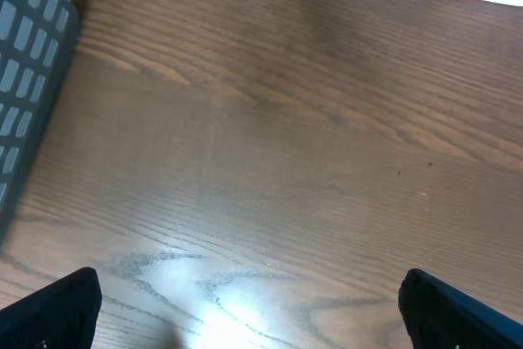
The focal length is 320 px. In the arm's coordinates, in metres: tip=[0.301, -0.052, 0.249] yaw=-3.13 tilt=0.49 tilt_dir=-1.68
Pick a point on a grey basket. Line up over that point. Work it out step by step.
Grey basket: pixel (7, 39)
Where the gripper would land: (234, 210)
Gap right in the image: about -0.176 m
Gap up in the image: about 0.140 m
Image right, in the arm's axes = (cos(yaw), sin(yaw)) = (cos(-3.13), sin(-3.13)) = (-1.000, -0.012)
Image up, in the arm's axes = (-sin(yaw), cos(yaw)) = (0.012, -1.000)
Move = gap right * image right + gap up * image up = -0.176 * (-1.000, -0.012) + 0.140 * (0.012, -1.000) = (0.178, -0.138) m
Target = tip + move = (0.301, -0.052) + (0.178, -0.138) = (0.479, -0.190) m
Distance to move = sqrt(0.178^2 + (-0.138)^2) = 0.225 m
Lined up before the move (within 0.02 m)? 0.225 >= 0.02, so no
